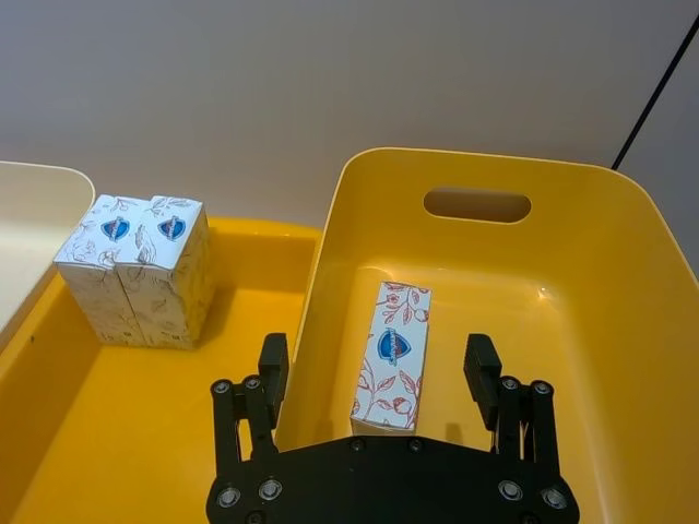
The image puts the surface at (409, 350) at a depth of 257 millimeters.
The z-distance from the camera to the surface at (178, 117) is 322 millimeters.
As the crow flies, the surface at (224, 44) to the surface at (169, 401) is 243 millimeters.
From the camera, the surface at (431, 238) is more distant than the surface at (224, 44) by 82 millimeters.
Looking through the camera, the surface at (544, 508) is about 105 millimeters away.
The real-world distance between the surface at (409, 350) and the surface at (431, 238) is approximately 127 millimeters.
